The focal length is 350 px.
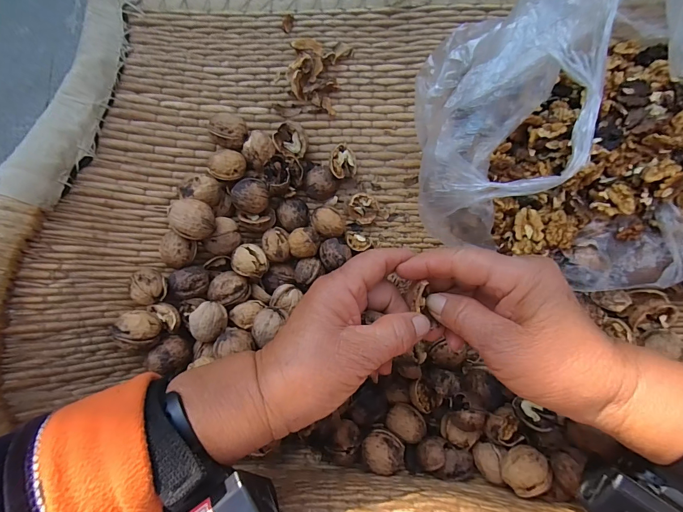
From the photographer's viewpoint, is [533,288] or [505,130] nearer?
[533,288]

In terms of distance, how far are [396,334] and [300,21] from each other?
1.070ft

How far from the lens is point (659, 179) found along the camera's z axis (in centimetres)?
26.8

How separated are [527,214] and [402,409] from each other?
20.0 cm

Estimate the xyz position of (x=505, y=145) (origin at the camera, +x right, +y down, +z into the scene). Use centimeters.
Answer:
(14.2, -9.5, 30.4)

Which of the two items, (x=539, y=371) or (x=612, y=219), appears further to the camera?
(x=612, y=219)

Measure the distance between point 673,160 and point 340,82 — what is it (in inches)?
11.44

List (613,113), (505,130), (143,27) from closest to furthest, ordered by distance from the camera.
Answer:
(505,130)
(613,113)
(143,27)

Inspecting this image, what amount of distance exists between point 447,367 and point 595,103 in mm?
223

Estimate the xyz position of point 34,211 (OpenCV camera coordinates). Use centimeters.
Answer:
(-23.0, -3.3, 26.5)

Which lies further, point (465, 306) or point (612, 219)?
point (612, 219)

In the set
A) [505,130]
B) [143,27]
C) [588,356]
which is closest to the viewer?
[588,356]

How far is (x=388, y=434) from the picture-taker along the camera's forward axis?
0.952ft

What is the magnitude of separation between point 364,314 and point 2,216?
10.48 inches

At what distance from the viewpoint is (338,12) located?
35.6 centimetres

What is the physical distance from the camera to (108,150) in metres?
0.31

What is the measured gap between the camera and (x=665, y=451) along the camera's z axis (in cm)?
16.7

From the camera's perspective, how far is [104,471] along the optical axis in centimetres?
15.9

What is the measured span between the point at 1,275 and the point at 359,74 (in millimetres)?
336

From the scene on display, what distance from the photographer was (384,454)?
0.911ft

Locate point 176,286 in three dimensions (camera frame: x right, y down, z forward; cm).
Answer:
(-14.1, 2.6, 30.0)

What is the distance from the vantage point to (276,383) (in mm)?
183

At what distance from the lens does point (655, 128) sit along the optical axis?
27.4 cm
